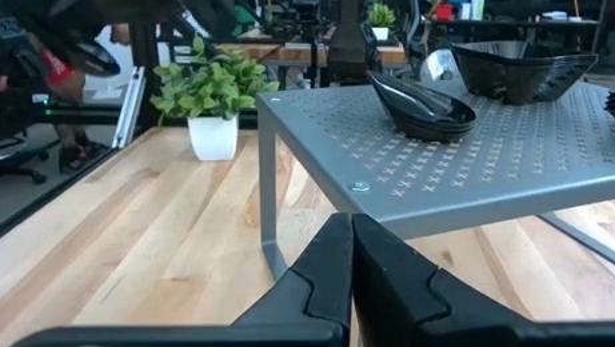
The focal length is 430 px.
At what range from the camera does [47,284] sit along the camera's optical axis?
1.228 ft

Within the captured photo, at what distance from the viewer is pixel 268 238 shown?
42.5 cm

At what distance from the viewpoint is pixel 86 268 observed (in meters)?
0.396

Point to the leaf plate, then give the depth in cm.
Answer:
(423,106), 26.0 cm

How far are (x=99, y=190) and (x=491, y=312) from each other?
1.837ft

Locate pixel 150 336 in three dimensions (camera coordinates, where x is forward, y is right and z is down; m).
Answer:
(0.035, -0.013, 0.013)

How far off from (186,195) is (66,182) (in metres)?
0.169

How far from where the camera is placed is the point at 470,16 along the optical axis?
380.5 cm

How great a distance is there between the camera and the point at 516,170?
21.7 cm

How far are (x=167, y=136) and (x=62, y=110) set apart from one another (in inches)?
10.38

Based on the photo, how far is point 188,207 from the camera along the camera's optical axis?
0.503 m

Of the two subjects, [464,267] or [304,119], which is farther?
[464,267]

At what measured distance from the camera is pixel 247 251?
1.382 feet

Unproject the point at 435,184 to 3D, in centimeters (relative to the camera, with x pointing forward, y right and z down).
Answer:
(20.2, 6.0, 0.5)

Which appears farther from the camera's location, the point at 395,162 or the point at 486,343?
the point at 395,162

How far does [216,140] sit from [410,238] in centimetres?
44.3

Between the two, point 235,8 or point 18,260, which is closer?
point 235,8

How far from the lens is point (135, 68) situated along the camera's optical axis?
0.751 metres
